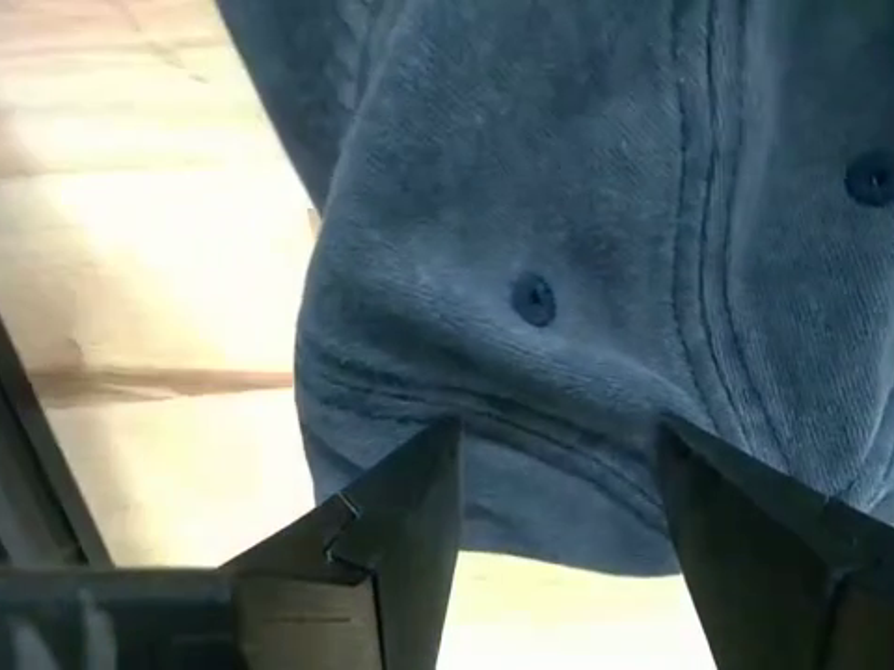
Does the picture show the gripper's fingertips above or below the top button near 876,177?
below
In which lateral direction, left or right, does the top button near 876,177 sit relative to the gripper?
right
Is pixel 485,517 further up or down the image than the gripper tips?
down
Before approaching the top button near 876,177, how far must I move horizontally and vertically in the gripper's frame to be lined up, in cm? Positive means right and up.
[5.7, 4.6]
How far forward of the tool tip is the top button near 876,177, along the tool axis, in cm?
1.5
